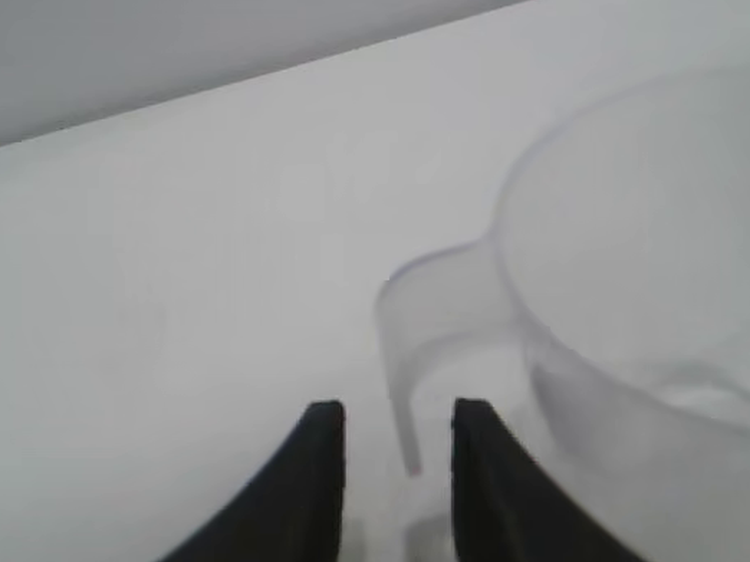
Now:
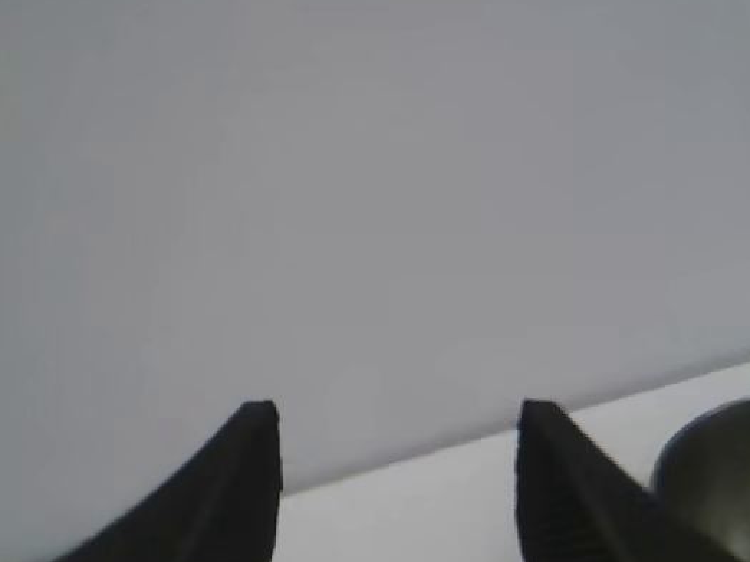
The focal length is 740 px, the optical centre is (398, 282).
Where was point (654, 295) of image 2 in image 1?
out of view
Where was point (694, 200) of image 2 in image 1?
out of view
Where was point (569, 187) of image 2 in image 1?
out of view
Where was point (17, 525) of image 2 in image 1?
out of view
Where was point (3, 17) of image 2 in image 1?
out of view
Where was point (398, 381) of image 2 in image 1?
out of view
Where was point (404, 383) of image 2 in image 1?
out of view
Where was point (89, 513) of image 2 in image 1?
[91, 101]
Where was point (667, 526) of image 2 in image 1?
on the gripper
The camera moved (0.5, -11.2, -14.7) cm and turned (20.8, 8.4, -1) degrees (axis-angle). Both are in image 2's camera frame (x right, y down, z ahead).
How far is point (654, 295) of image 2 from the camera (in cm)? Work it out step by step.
Match in image 1: out of view, so can't triangulate
Depth ~ 54.8 cm
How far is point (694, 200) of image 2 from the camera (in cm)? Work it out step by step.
Match in image 1: out of view, so can't triangulate
Depth ~ 52.0 cm
